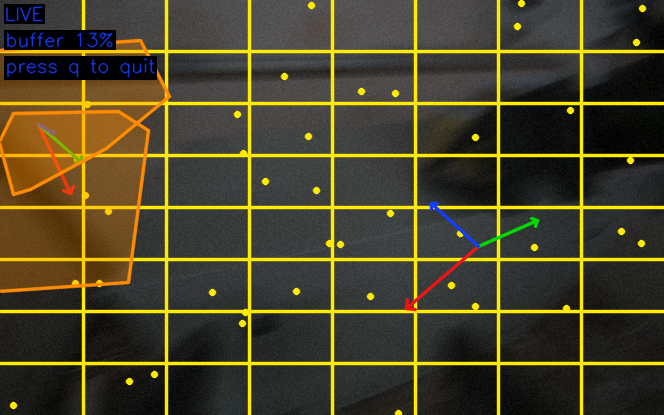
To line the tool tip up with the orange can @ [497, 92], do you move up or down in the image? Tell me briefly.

Move the hand up.

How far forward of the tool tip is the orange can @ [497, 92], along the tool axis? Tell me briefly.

Approx. 22.7 centimeters.

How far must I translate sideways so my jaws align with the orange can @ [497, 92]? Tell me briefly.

From here, 19.5 centimeters to the right.

